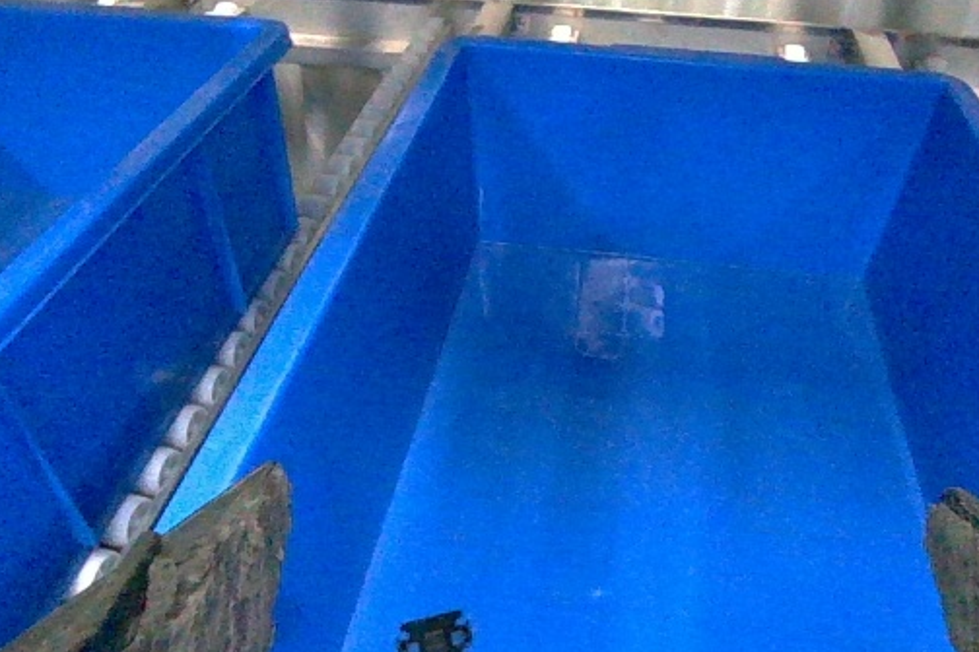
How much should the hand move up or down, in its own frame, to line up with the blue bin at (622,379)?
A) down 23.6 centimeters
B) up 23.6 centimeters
A

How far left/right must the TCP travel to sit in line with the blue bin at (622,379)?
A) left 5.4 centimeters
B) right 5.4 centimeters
B

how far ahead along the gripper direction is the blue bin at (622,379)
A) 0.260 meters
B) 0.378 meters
B

